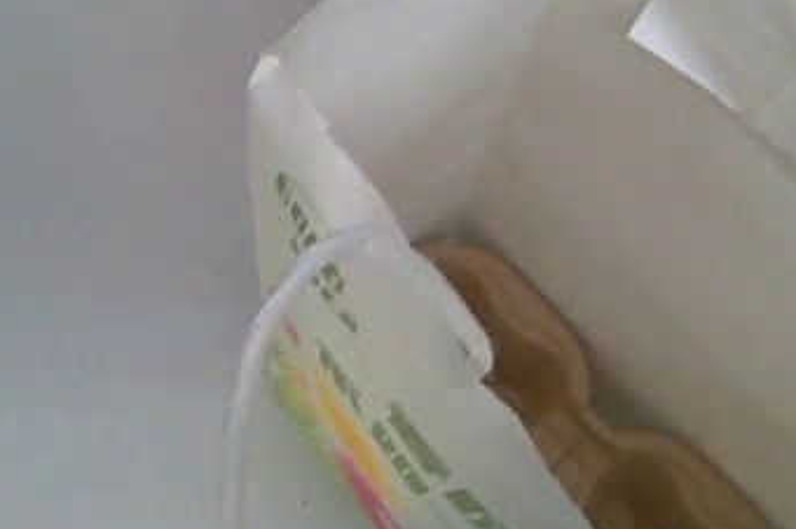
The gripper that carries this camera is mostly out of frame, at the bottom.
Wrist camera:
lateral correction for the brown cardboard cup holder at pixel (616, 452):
right
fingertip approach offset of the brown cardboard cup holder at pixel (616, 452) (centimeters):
21.3
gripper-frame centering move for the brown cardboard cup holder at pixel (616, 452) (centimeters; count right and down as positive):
7.1, 18.3
